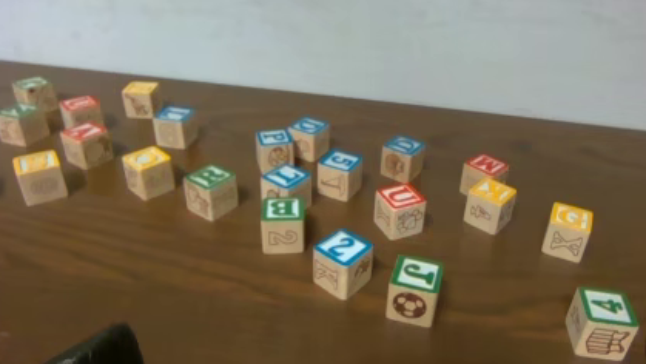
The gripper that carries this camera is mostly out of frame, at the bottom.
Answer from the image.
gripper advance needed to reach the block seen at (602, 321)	15.9 cm.
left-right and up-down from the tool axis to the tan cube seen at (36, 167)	27.1 cm to the left / 8.6 cm down.
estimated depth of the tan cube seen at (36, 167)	38.9 cm.
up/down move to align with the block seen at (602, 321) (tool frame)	13.0 cm down.
